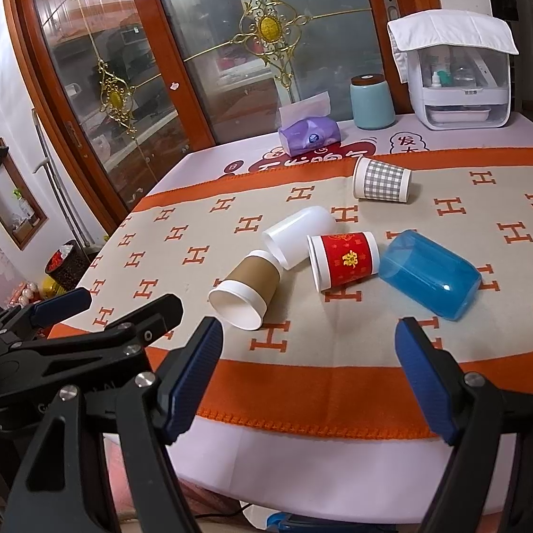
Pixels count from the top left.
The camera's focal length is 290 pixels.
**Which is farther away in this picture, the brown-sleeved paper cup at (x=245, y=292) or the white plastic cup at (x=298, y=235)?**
The white plastic cup

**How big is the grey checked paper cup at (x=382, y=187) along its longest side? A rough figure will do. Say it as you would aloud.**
Nine centimetres

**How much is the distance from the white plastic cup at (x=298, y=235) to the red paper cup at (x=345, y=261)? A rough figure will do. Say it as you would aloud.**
Eight centimetres

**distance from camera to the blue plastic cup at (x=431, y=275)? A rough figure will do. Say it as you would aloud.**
Twenty-eight centimetres

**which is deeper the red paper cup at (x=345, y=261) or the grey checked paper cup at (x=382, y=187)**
The grey checked paper cup

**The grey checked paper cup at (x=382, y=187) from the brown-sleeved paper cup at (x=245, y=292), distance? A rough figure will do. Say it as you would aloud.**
Twenty-six centimetres

